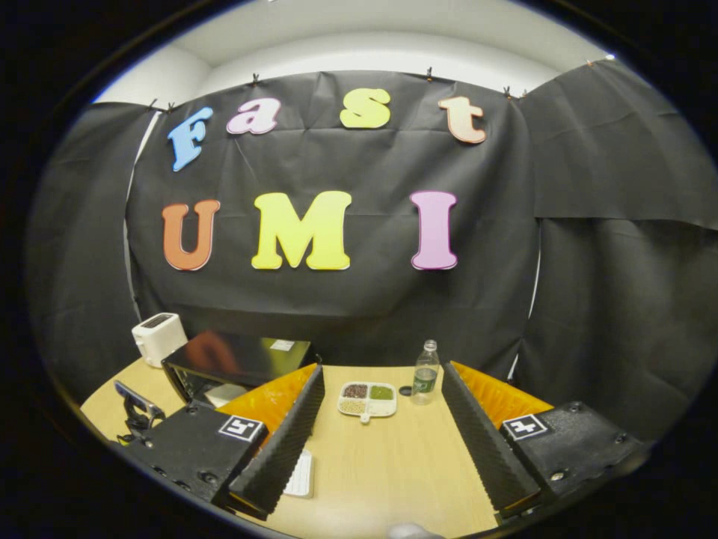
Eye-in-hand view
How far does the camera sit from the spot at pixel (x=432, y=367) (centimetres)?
53.5 centimetres

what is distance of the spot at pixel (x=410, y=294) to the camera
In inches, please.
30.2 inches

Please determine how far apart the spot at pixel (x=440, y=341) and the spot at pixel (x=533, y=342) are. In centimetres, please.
38.3 centimetres

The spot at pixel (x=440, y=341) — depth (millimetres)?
781 millimetres

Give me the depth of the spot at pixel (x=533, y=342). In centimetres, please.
69.3 centimetres

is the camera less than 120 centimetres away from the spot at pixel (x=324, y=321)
yep

